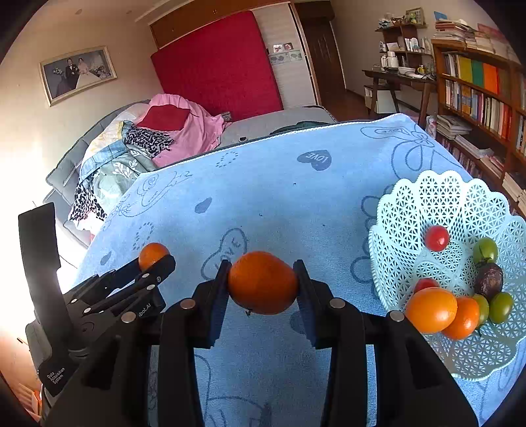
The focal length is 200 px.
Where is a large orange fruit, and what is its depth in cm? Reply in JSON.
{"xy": [262, 283], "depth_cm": 9.1}
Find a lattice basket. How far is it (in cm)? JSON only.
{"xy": [408, 202], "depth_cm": 17.4}
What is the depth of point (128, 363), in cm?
4.0
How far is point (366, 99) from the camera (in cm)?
233.6
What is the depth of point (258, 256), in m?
0.10
